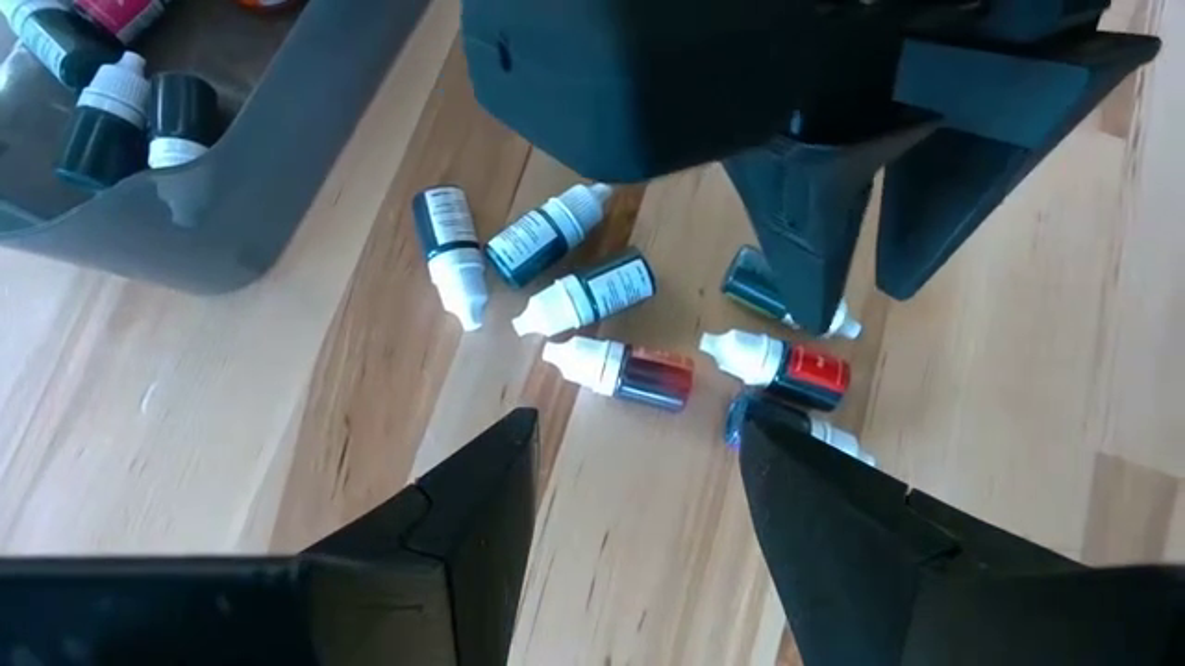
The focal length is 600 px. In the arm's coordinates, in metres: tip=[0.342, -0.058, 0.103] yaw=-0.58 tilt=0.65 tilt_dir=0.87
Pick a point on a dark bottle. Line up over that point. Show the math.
Dark bottle: at (67, 43)
Going straight down, the gripper lands at: (602, 477)
Offset right in the image ≈ -0.177 m
Offset up in the image ≈ 0.134 m
Image right, in the arm's axes = (cos(yaw), sin(yaw)) = (cos(-0.58), sin(-0.58)) = (0.836, -0.548)
Image up, in the arm's axes = (-sin(yaw), cos(yaw)) = (0.548, 0.836)
Move = offset right × image right + offset up × image up = -0.177 × (0.836, -0.548) + 0.134 × (0.548, 0.836) = (-0.075, 0.209) m
New position = tip + move = (0.342, -0.058) + (-0.075, 0.209) = (0.267, 0.151) m
Length of the move = √((-0.075)² + 0.209²) = 0.222 m
Lined up already (within 0.02 m)? 0.222 ≥ 0.02, so no
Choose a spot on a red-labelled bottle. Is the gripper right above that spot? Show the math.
Red-labelled bottle: at (636, 372)
Going straight down, the gripper lands at: (602, 477)
Offset right in the image ≈ 0.009 m
Offset up in the image ≈ 0.031 m
Image right, in the arm's axes = (cos(yaw), sin(yaw)) = (cos(-0.58), sin(-0.58)) = (0.836, -0.548)
Image up, in the arm's axes = (-sin(yaw), cos(yaw)) = (0.548, 0.836)
Move = offset right × image right + offset up × image up = 0.009 × (0.836, -0.548) + 0.031 × (0.548, 0.836) = (0.025, 0.021) m
New position = tip + move = (0.342, -0.058) + (0.025, 0.021) = (0.367, -0.037) m
Length of the move = √(0.025² + 0.021²) = 0.033 m
Lined up (within 0.02 m)? 0.033 ≥ 0.02, so no
